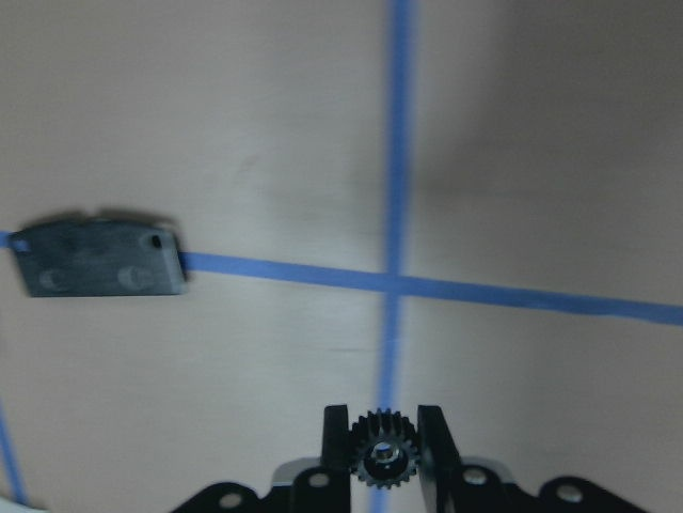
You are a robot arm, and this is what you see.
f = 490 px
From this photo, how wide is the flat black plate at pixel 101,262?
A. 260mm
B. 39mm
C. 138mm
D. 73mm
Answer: B
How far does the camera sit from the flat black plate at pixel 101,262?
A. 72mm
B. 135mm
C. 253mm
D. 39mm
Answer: C
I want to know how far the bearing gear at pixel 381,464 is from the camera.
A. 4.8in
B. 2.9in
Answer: A
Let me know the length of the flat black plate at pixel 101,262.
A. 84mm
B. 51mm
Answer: A
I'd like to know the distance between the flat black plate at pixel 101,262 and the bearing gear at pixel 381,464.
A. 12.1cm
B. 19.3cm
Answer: B
